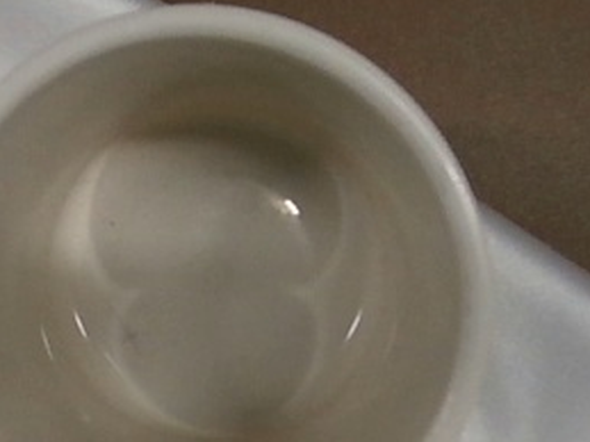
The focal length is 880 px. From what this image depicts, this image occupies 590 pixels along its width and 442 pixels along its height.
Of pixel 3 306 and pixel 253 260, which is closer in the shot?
pixel 3 306

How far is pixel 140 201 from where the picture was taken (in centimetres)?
22.0

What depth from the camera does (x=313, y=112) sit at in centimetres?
21.4

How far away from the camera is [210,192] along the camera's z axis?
8.64 inches

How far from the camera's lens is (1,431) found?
0.176 metres

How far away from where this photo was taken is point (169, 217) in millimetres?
220

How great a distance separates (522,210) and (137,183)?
0.095 meters

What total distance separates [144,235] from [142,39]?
47mm

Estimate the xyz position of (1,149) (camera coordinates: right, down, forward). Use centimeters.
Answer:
(-6.4, -1.6, 19.1)

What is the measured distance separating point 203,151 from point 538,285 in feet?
0.290

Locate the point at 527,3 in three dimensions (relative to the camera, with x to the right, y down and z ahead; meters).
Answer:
(0.055, -0.051, 0.228)

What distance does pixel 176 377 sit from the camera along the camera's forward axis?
0.712ft

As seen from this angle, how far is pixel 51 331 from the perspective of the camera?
0.205 meters

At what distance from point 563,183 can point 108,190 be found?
0.368 ft

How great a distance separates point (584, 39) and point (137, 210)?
0.381ft

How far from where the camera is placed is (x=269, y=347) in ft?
0.717

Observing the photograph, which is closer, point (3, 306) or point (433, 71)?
point (3, 306)

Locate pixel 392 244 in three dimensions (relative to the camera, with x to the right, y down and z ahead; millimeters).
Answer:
(23, 6, 216)

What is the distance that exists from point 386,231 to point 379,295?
0.051ft

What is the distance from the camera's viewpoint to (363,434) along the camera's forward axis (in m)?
0.213
